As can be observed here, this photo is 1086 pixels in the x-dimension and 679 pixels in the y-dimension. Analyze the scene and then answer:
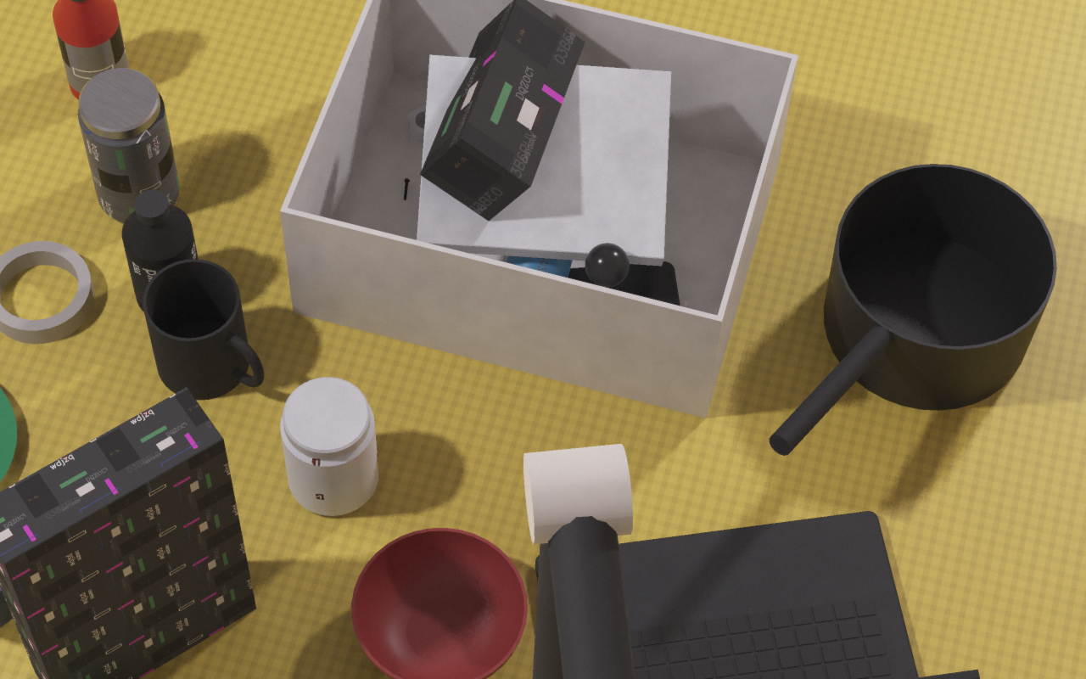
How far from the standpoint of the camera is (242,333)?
217.0 centimetres

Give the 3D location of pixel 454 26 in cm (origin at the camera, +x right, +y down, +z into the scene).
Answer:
(-8.5, -30.1, 231.0)

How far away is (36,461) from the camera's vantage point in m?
2.17

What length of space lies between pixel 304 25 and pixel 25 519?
796mm

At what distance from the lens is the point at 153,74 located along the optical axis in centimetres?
239.6

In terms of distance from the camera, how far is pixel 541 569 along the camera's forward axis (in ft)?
4.75

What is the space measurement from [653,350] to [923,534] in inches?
11.57

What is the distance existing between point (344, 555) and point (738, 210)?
0.52 metres

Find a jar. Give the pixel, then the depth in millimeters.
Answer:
(126, 140), 2187 millimeters

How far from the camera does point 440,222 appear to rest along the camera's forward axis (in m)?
2.16

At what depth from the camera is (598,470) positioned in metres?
1.35

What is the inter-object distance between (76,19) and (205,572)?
596mm

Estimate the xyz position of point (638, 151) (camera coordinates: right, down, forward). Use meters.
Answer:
(0.087, -0.172, 2.193)

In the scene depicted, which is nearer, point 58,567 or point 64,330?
point 58,567

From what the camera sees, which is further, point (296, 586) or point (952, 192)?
point (952, 192)

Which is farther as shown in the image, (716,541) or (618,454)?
(716,541)

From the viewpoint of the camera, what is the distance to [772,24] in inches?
96.29

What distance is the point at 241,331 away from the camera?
2165mm
